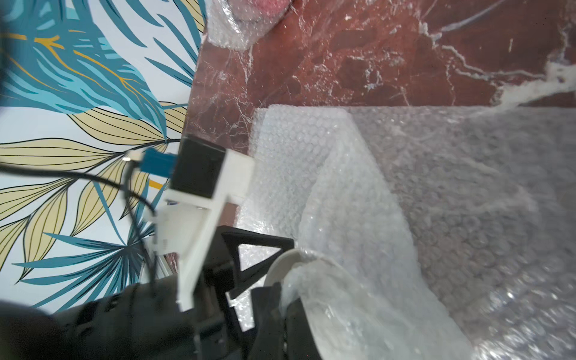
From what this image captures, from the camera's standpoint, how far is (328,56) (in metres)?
0.236

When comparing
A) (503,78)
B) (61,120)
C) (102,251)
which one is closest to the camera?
(503,78)

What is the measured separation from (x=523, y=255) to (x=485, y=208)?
0.030 m

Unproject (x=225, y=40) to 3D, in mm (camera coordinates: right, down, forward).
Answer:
(-73, -161, 257)

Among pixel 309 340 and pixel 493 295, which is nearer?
pixel 309 340

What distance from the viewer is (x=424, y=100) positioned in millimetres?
168

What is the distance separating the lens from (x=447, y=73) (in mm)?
160

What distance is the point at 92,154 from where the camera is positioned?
1.492 ft

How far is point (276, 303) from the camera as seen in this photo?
0.259 feet

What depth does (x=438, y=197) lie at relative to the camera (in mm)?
155

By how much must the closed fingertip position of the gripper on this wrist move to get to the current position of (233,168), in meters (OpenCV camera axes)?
(-0.030, -0.056, 0.027)

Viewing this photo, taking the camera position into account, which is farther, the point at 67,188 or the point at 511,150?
the point at 67,188

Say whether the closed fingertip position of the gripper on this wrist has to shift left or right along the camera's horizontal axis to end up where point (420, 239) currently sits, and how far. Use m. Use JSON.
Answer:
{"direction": "right", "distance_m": 0.108}

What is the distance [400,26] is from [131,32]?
1.765ft

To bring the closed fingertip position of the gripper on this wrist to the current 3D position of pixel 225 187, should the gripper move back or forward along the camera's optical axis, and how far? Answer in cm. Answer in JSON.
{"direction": "forward", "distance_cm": 2.7}

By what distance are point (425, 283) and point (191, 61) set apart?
0.636 m

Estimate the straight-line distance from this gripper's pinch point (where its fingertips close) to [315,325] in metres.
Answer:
0.028

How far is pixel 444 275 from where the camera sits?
0.148 meters

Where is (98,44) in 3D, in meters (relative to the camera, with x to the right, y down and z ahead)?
(-0.378, -0.254, 0.414)

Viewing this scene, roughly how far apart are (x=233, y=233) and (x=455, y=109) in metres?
0.204

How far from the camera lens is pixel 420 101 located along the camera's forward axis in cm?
17.0

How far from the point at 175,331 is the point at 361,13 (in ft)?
0.978

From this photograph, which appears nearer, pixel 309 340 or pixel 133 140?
pixel 309 340

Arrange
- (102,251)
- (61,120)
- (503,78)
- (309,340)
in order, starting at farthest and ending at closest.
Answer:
(102,251) > (61,120) > (503,78) > (309,340)

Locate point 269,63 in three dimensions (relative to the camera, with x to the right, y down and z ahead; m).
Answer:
(-0.021, -0.160, 0.305)

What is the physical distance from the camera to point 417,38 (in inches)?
6.92

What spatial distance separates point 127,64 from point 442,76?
0.581m
